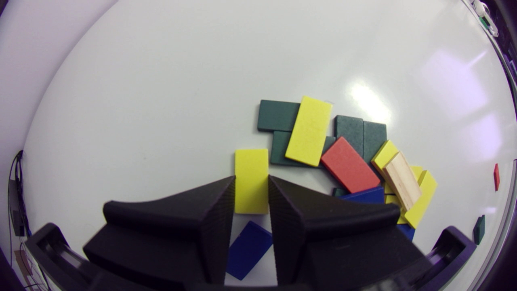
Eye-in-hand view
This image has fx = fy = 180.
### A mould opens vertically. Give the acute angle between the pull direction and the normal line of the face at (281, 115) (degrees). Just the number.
1

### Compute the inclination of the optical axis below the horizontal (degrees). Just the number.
79

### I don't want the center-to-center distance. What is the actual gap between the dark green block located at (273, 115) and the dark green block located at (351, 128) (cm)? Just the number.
2.6

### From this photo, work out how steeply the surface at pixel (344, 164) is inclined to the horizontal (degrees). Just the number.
3

